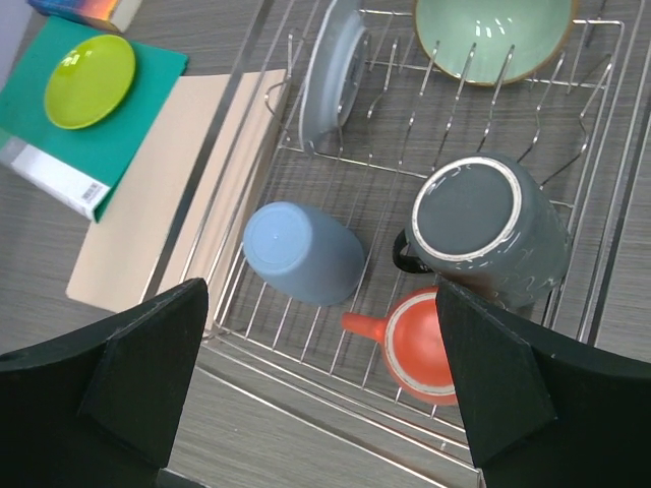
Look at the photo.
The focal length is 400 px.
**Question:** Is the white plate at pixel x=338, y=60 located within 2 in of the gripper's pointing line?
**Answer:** Yes.

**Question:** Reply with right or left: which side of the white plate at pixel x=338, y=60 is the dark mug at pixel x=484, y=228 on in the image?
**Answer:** Right.

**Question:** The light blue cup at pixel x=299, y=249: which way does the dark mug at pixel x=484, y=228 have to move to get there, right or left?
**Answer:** Left.

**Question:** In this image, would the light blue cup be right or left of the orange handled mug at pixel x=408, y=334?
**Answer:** Left.

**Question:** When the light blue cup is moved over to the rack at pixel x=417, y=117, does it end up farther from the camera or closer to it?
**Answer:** Farther.

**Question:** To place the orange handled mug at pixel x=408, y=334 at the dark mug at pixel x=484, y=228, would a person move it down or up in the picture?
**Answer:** Up.

